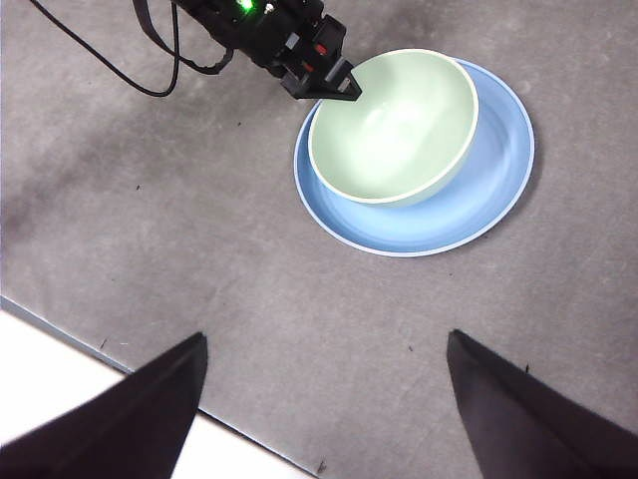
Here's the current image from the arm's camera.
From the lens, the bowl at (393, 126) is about 411 millimetres away.
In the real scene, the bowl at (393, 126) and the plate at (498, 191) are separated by 111 millimetres, point to point.
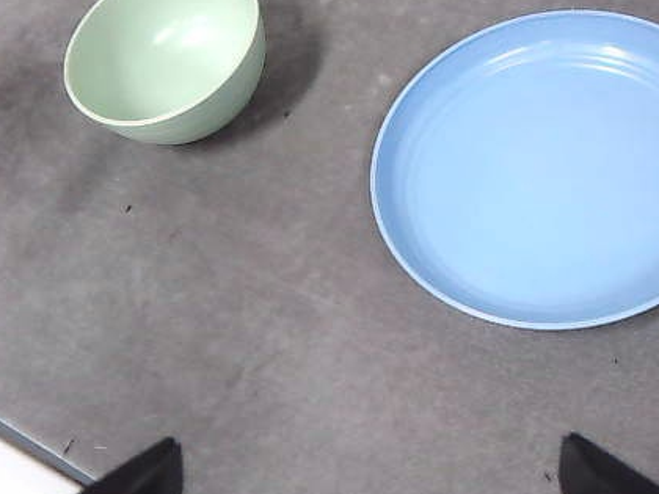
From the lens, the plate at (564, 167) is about 396 millimetres away.
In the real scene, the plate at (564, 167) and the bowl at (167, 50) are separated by 296 millimetres, point to point.
